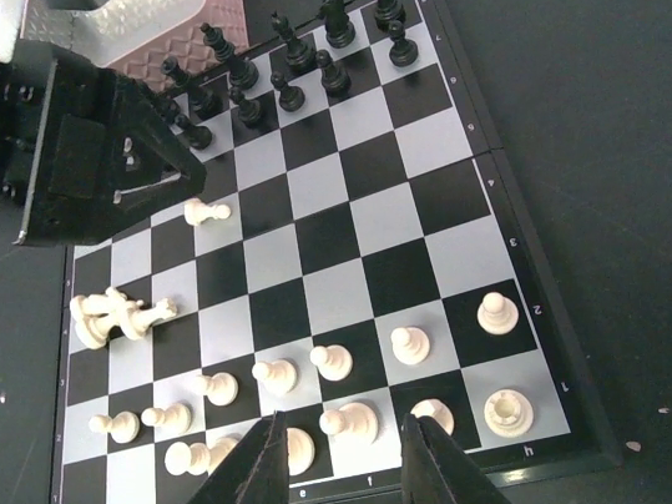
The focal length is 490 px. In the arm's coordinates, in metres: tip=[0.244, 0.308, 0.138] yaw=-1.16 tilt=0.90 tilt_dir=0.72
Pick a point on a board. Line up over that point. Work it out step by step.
Board: at (378, 220)
Spot straight below the gripper: (445, 459)
Error right in the image ≈ -0.024 m
Error up in the image ≈ 0.111 m
Image right, in the arm's axes = (cos(yaw), sin(yaw)) = (cos(-1.16), sin(-1.16)) = (0.399, -0.917)
Image up, in the arm's axes = (-sin(yaw), cos(yaw)) = (0.917, 0.399)
Move = error right · image right + error up · image up = -0.024 · (0.399, -0.917) + 0.111 · (0.917, 0.399) = (0.092, 0.066) m
Target = tip + move = (0.244, 0.308) + (0.092, 0.066) = (0.336, 0.374) m
Length of the move = √(0.092² + 0.066²) = 0.113 m
Already lined up (within 0.02 m)? 0.113 ≥ 0.02, so no
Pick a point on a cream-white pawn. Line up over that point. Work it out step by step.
Cream-white pawn: at (498, 316)
Spot straight below the gripper: (445, 459)
Error right in the image ≈ 0.027 m
Error up in the image ≈ 0.052 m
Image right, in the arm's axes = (cos(yaw), sin(yaw)) = (cos(-1.16), sin(-1.16)) = (0.399, -0.917)
Image up, in the arm's axes = (-sin(yaw), cos(yaw)) = (0.917, 0.399)
Move = error right · image right + error up · image up = 0.027 · (0.399, -0.917) + 0.052 · (0.917, 0.399) = (0.058, -0.004) m
Target = tip + move = (0.244, 0.308) + (0.058, -0.004) = (0.302, 0.304) m
Length of the move = √(0.058² + (-0.004)²) = 0.058 m
Already lined up (within 0.02 m)? 0.058 ≥ 0.02, so no
